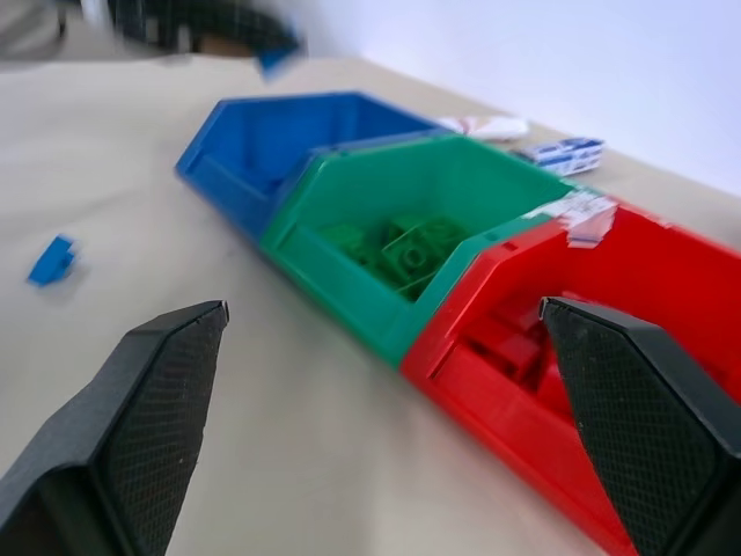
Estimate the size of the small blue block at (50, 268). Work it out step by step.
Physical size ≈ 3.0 cm
Endpoints: (39, 286), (70, 240)
Size in the image = √((70 - 39)² + (286 - 240)²) = 55 px
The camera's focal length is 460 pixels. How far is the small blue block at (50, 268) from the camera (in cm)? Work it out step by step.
Depth = focal length · physical size / size in the image = 460 · 3.0 / 55 = 25.1 cm
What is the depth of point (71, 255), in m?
0.263
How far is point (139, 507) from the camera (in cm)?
6.2
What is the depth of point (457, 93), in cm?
79.1
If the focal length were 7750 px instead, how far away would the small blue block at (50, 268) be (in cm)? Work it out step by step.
Depth = focal length · physical size / size in the image = 7750 · 3.0 / 55 = 422.7 cm
